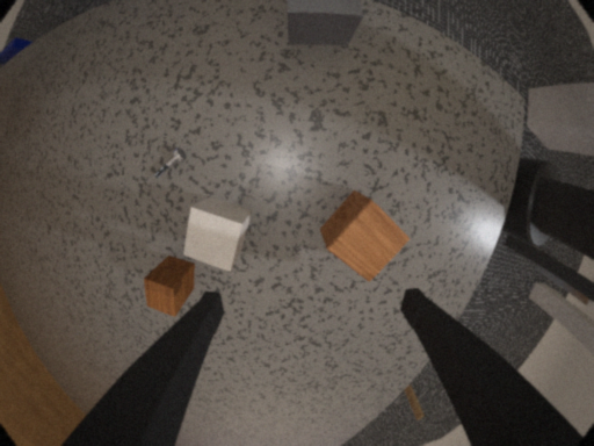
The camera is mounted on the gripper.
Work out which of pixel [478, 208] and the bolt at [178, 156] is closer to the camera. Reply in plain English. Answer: Should be the bolt at [178, 156].
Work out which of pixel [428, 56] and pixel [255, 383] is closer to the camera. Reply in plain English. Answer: Should be pixel [428, 56].
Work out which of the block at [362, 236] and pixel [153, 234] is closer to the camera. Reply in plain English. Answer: Should be the block at [362, 236].
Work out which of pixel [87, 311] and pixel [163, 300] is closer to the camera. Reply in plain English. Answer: Should be pixel [163, 300].
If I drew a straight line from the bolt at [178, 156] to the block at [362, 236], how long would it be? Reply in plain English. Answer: My estimate is 114 mm.
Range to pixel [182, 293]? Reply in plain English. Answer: It's 129 mm away.
